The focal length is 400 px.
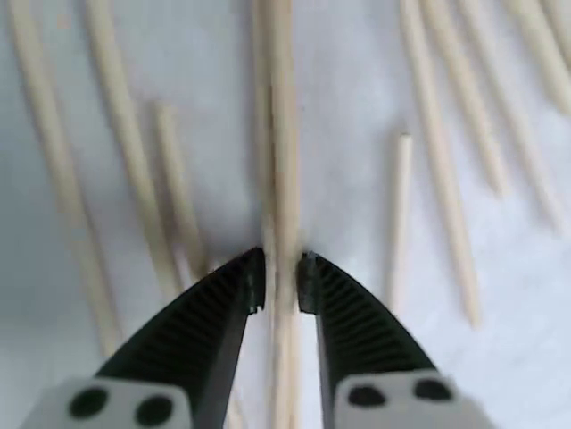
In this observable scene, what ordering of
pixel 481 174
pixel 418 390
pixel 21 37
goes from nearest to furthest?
1. pixel 418 390
2. pixel 21 37
3. pixel 481 174

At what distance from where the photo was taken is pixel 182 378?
8.4 cm

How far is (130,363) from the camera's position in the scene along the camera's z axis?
0.086 meters

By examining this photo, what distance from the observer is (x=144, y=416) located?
71mm

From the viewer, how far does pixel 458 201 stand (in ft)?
0.441

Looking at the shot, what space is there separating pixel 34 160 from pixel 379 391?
0.116m

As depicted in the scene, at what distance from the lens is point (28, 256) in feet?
0.429

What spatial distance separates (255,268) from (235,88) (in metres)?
0.055

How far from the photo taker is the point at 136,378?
0.272ft

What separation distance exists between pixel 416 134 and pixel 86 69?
101mm

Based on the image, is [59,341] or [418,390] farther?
[59,341]

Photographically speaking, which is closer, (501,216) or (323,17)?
(323,17)

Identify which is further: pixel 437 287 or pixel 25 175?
pixel 437 287

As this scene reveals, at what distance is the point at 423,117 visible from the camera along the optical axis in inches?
4.97

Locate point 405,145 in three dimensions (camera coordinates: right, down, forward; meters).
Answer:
(0.036, -0.022, 0.129)

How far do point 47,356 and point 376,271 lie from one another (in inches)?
4.72

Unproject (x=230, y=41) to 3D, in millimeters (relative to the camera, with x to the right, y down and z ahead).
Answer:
(-18, -50, 117)

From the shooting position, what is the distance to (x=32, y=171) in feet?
0.403

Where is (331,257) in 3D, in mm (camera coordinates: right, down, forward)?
(13, 15, 141)

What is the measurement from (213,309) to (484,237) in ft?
0.310

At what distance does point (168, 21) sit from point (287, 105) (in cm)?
4.1

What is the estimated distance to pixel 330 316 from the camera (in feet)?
0.338

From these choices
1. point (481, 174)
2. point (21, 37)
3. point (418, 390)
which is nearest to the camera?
point (418, 390)
